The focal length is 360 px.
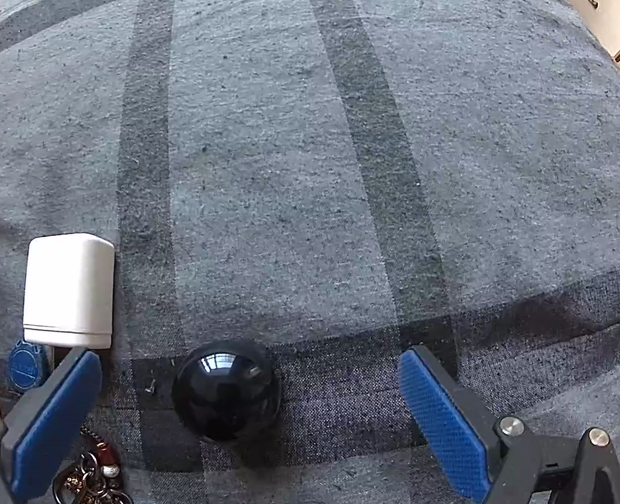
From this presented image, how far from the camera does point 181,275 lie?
0.486 ft

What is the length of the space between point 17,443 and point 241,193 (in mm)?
131

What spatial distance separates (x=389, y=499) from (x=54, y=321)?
0.16 m

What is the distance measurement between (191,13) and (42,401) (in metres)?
0.23

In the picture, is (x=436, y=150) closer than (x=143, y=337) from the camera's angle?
No

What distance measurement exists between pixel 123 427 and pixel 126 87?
0.588ft

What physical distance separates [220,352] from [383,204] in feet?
0.31

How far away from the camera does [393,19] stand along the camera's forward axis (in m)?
0.19

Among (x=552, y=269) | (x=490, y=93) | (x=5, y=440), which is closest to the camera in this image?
(x=5, y=440)

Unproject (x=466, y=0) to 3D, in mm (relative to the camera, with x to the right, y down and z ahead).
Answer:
(120, -174, 194)

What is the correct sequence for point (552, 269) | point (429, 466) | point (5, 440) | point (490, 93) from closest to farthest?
1. point (5, 440)
2. point (429, 466)
3. point (552, 269)
4. point (490, 93)

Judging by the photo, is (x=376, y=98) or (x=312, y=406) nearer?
(x=312, y=406)

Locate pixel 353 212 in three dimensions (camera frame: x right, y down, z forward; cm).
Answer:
(1.9, -1.7, 15.6)

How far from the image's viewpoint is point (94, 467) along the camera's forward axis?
0.12 metres

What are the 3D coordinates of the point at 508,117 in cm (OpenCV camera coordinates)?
(11.4, -7.3, 17.2)

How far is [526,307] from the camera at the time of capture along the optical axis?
14.8 cm

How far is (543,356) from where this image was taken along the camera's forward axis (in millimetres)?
143

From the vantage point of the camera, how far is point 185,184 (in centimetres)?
15.8

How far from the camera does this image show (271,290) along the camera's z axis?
148 mm

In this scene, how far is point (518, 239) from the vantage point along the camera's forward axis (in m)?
0.15

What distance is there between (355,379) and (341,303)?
0.03 meters

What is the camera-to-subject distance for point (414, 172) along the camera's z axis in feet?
0.53
